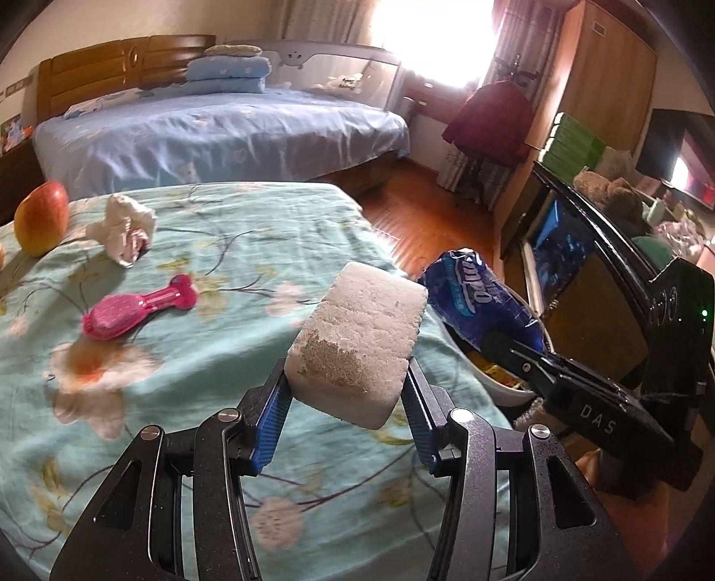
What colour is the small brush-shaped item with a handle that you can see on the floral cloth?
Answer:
Bright pink
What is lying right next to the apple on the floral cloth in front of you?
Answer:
A crumpled white tissue
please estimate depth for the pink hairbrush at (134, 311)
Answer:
Around 16.8 cm.
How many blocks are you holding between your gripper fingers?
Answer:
You are holding one block.
